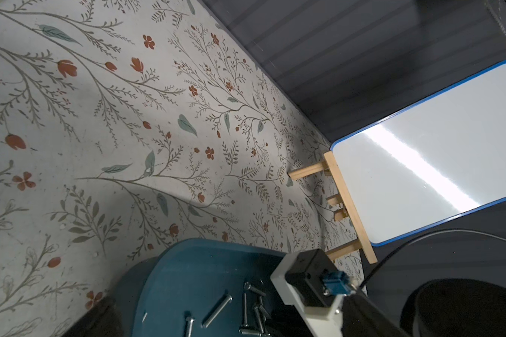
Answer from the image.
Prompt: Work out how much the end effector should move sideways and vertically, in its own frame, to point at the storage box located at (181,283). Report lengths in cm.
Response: left: 4.4 centimetres, down: 11.0 centimetres

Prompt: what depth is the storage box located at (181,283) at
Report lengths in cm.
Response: 23.4 centimetres

